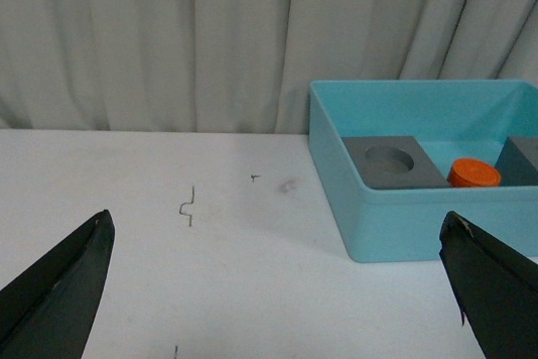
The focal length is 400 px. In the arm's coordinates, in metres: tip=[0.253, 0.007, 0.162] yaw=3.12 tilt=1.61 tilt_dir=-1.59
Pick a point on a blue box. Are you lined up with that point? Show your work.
Blue box: pixel (395, 223)
Going straight down, the gripper lands: below the picture
Error right in the picture ≈ 0.148 m
Error up in the picture ≈ 0.211 m
Picture right, in the arm's axes = (cos(yaw), sin(yaw)) = (cos(3.12), sin(3.12)) = (-1.000, 0.022)
Picture up, in the arm's axes = (-sin(yaw), cos(yaw)) = (-0.022, -1.000)
Move = error right × picture right + error up × picture up = 0.148 × (-1.000, 0.022) + 0.211 × (-0.022, -1.000) = (-0.153, -0.208) m
New position = tip + move = (0.253, 0.007) + (-0.153, -0.208) = (0.100, -0.201) m
Distance to move = √((-0.153)² + (-0.208)²) = 0.258 m
Lined up (within 0.02 m)? 0.258 ≥ 0.02, so no
